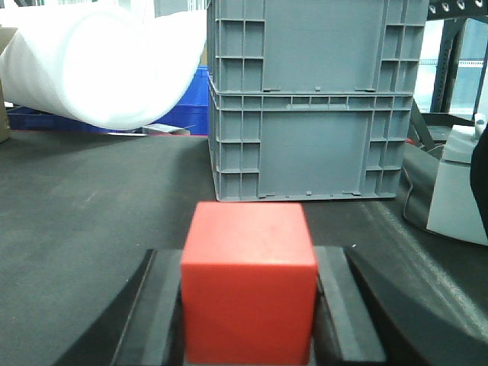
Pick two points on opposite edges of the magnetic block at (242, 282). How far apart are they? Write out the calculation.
Actual size ≈ 3.1 cm
Opposite edges: (181, 282), (316, 284)
Size in the image = √((316 - 181)² + (284 - 282)²) = 135 px
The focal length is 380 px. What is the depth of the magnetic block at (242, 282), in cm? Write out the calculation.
Distance = focal length × actual size / size in the image = 380 × 3.1 / 135 = 8.7 cm
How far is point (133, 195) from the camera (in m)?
0.823
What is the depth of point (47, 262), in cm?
56.8
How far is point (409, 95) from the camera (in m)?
0.747
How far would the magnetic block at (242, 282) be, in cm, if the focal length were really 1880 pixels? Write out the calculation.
Distance = focal length × actual size / size in the image = 1880 × 3.1 / 135 = 43.2 cm
